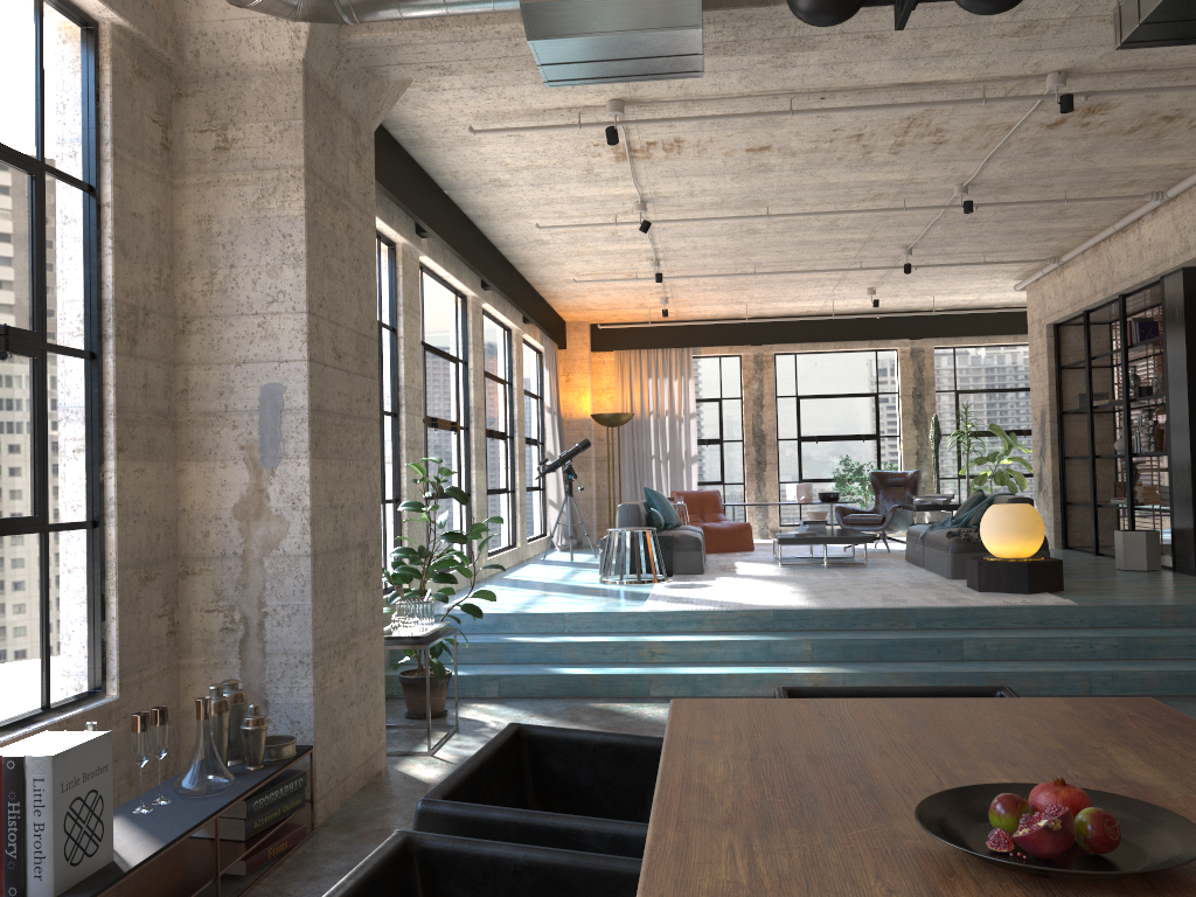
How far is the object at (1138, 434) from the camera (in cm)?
1061.9
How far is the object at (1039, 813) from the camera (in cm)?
171.5
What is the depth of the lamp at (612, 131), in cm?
627.8
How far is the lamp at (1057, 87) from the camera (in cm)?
599.4
